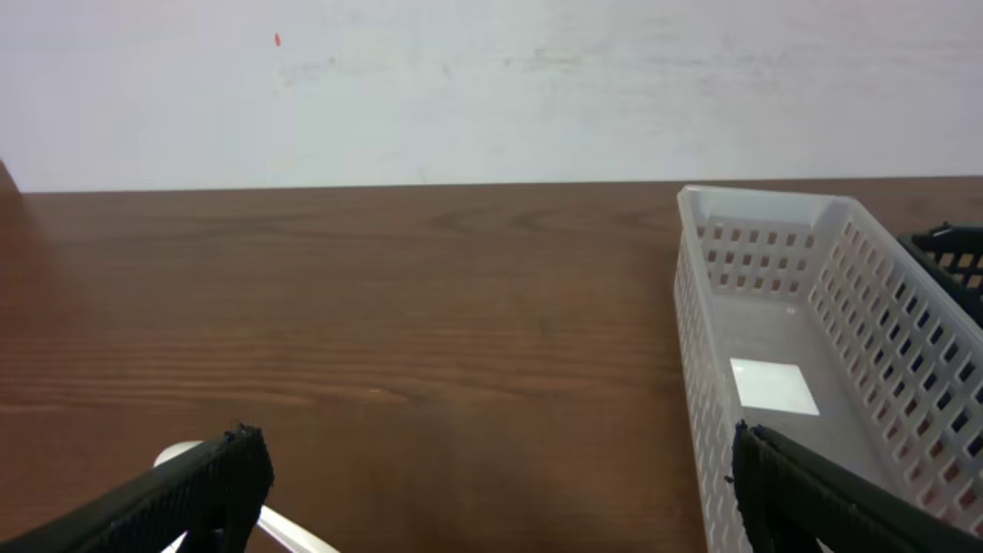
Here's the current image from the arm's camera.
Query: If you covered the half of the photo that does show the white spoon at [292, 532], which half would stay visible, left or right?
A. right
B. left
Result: A
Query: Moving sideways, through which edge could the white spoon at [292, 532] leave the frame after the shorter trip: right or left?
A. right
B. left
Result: B
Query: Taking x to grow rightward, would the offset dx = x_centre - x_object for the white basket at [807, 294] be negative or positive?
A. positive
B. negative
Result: B
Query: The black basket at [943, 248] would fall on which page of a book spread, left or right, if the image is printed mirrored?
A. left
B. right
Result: A
